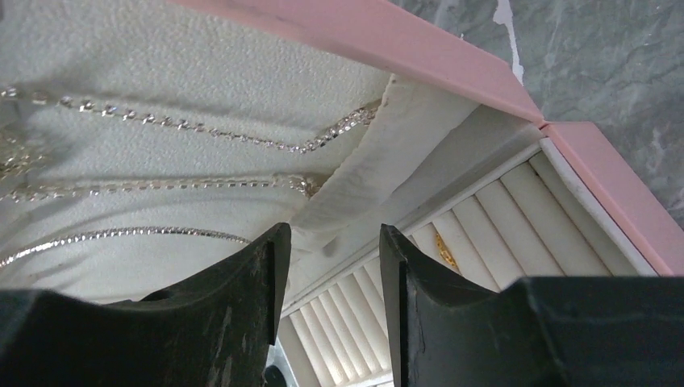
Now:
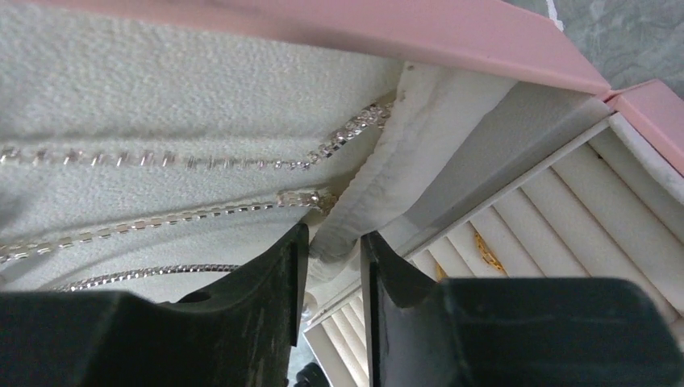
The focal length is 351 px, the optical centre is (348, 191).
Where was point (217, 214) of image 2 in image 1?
[221, 185]
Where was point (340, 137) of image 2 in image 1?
[333, 131]
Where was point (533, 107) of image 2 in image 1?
[487, 128]
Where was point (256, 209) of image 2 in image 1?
[253, 185]
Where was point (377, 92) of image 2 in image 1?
[366, 99]
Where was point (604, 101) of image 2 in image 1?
[539, 128]
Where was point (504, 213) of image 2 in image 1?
[460, 216]
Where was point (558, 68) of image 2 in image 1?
[502, 96]
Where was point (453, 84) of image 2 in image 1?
[425, 99]
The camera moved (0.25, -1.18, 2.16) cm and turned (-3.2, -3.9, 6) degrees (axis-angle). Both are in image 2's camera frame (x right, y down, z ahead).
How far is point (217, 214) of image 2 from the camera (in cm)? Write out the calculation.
Same point in image 1: (221, 185)
Lens distortion: small
Without the rotation = (221, 185) rotated by (3.2, 3.9, -6) degrees = (246, 178)
Shift in y = 178 - 214 = -36 px
Pixels from centre = 178 - 191 = -13 px
Depth = (focal length × move down - pixels from centre × move ahead) / shift = (351 × (-1.18) - (-13) × 2.16) / (-36) = (-414.18 - (-28.08)) / (-36) = -386.1 / (-36) = 10.7 cm
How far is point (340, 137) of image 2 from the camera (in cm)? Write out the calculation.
Same point in image 1: (333, 131)
Lens distortion: small
Without the rotation = (333, 131) rotated by (3.2, 3.9, -6) degrees = (350, 111)
Shift in y = 111 - 137 = -26 px
Pixels from centre = 111 - 191 = -80 px
Depth = (focal length × move down - pixels from centre × move ahead) / shift = (351 × (-1.18) - (-80) × 2.16) / (-26) = (-414.18 - (-172.8)) / (-26) = -241.38 / (-26) = 9.3 cm
